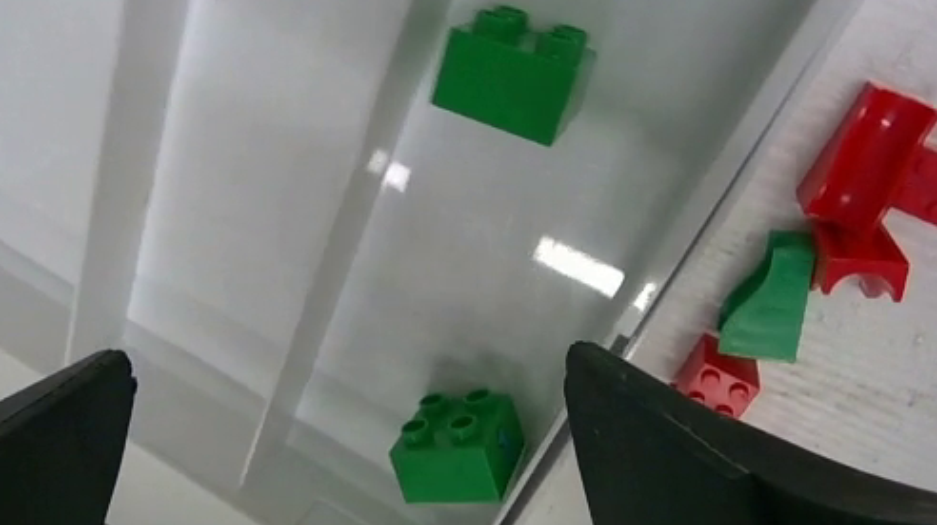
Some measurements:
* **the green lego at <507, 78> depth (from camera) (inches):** 7
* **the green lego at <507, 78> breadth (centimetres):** 3
